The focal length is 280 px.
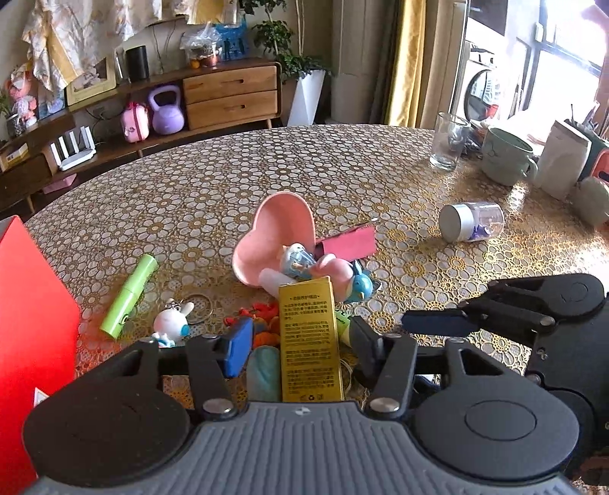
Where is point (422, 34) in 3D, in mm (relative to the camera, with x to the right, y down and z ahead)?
(669, -1206, 1126)

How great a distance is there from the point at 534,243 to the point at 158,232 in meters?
0.443

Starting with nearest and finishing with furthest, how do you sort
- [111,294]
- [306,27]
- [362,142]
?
[111,294] → [362,142] → [306,27]

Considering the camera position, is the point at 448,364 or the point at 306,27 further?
the point at 306,27

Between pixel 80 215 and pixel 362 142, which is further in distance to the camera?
pixel 362 142

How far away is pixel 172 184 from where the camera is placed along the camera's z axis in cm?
33.6

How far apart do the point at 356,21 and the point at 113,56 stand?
4.573 ft

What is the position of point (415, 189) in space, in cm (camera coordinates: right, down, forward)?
(14.4, -8.0, 33.7)

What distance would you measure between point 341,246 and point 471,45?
193.2 centimetres

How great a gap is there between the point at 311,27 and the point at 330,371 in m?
1.853

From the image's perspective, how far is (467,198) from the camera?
0.332 metres

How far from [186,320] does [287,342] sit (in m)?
0.094

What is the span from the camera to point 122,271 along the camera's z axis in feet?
0.758

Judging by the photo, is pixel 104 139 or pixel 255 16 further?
pixel 104 139

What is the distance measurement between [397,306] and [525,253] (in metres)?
0.196

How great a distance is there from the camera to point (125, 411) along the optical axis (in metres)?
0.050

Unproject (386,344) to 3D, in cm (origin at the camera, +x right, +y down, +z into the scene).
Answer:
(3.1, 3.4, 9.8)

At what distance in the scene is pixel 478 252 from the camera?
25.7 centimetres

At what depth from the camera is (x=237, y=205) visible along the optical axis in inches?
11.88

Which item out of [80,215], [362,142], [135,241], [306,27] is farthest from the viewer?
[306,27]

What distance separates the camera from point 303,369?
0.459 ft

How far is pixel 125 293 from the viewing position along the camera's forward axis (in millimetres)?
194

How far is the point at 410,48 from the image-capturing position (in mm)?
1180
